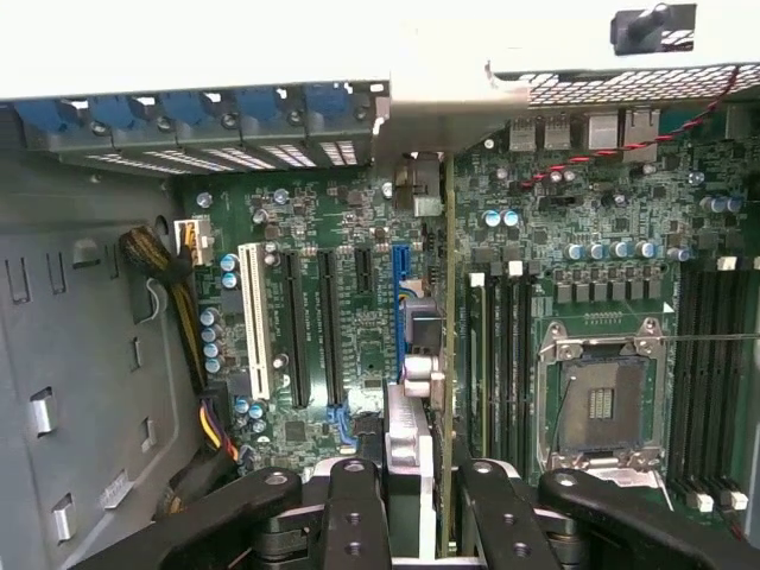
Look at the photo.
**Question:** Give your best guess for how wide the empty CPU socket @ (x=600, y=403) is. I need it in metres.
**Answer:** approx. 0.046 metres

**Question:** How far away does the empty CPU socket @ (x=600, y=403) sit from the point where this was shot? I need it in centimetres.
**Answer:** approx. 27.8 centimetres

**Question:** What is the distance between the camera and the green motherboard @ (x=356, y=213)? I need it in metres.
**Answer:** approx. 0.258 metres

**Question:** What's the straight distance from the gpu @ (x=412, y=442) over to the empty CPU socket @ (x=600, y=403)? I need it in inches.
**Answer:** approx. 7.9 inches

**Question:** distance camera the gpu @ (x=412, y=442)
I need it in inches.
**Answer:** approx. 4.8 inches

